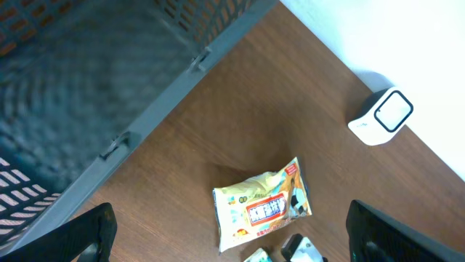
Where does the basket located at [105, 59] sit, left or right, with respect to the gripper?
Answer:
I'd say left.
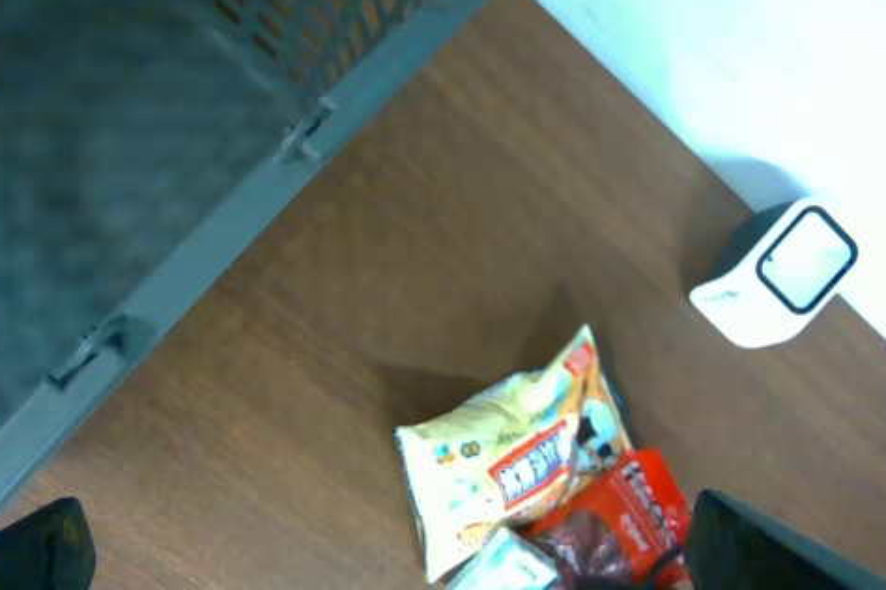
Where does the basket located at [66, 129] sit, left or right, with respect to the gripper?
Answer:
I'd say left.
